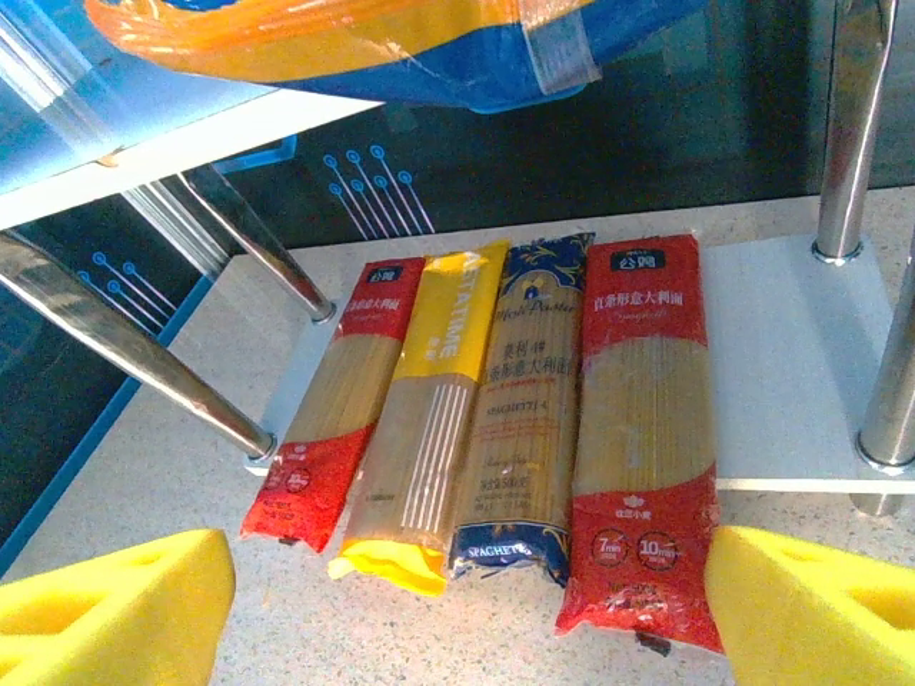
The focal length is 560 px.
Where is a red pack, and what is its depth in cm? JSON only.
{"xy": [644, 430], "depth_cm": 33.8}
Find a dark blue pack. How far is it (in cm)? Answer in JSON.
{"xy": [522, 415], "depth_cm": 38.0}
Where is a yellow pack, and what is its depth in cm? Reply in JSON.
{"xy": [422, 430], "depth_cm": 40.2}
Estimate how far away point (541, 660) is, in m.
0.37
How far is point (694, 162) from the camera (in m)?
0.53
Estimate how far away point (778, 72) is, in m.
0.45
